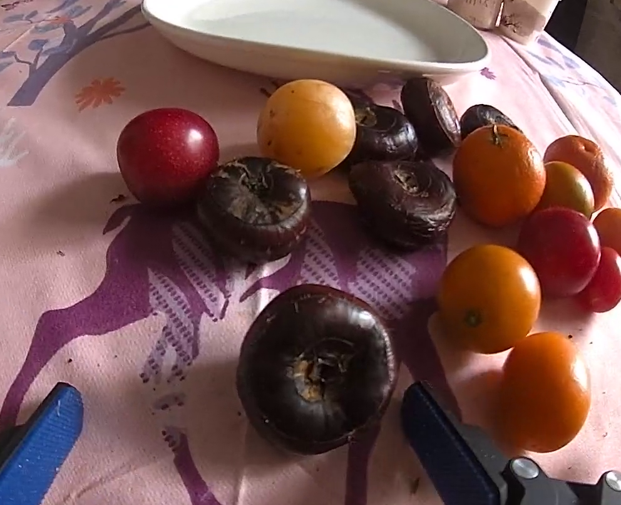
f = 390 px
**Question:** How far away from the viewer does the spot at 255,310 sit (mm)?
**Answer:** In camera coordinates, the spot at 255,310 has a depth of 126 mm.

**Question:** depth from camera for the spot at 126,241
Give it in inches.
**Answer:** The z-distance from the camera to the spot at 126,241 is 5.3 in.

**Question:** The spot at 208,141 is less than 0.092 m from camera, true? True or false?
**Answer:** False.

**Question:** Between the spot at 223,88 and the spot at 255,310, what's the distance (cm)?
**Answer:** The spot at 255,310 lies at a distance from the spot at 223,88 of about 14.0 cm.

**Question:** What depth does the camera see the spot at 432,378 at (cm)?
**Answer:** The range from the camera to the spot at 432,378 is 12.1 cm.

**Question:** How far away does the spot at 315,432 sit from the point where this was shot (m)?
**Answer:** From where the picture was taken, the spot at 315,432 is about 0.088 m away.

